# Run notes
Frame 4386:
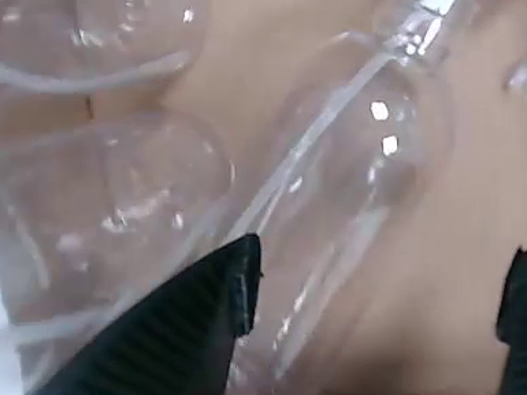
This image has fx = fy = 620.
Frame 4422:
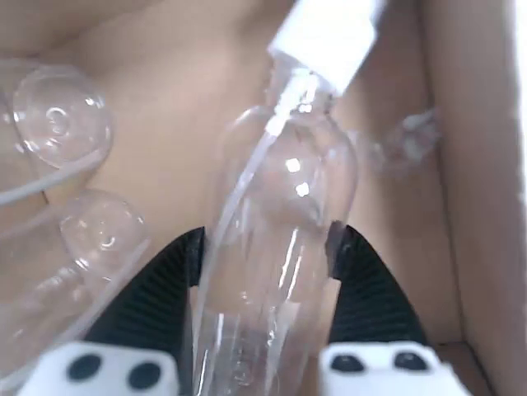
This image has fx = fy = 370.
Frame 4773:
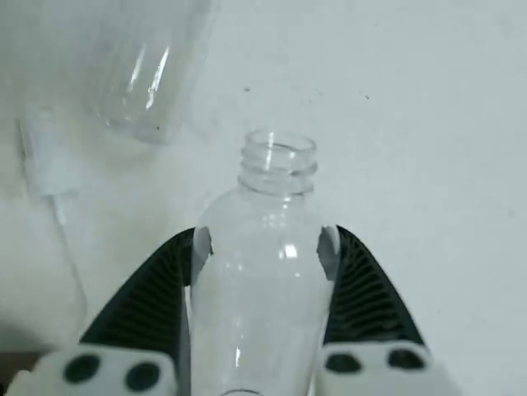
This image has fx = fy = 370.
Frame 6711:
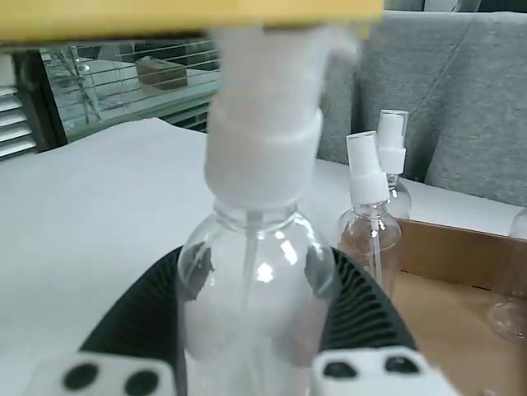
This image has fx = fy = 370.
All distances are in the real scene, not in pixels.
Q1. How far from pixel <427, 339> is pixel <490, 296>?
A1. Around 0.078 m.

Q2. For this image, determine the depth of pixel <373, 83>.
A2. Around 0.510 m.

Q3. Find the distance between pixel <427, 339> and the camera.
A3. Around 0.271 m.

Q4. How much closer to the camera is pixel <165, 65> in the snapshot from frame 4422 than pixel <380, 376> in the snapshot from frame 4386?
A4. 0.039 m.

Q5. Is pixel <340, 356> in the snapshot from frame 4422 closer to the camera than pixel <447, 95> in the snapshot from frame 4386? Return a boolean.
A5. True

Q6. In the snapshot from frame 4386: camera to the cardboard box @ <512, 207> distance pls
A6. Around 0.156 m.

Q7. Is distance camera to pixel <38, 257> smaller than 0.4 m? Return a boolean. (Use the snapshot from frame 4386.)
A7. True

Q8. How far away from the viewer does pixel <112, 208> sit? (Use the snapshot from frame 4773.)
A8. Around 0.209 m.

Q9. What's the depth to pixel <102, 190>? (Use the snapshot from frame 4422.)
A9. Around 0.156 m.

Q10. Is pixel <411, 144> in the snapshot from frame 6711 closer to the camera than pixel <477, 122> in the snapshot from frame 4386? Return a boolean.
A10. False

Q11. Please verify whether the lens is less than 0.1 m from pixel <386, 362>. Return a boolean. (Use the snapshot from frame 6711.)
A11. True

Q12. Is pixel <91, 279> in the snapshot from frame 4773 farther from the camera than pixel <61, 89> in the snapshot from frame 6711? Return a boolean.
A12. False

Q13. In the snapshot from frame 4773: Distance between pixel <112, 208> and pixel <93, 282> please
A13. Around 0.047 m.

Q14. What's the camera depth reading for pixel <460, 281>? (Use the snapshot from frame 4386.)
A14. Around 0.166 m.

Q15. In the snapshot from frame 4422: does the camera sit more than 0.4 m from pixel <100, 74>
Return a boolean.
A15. False

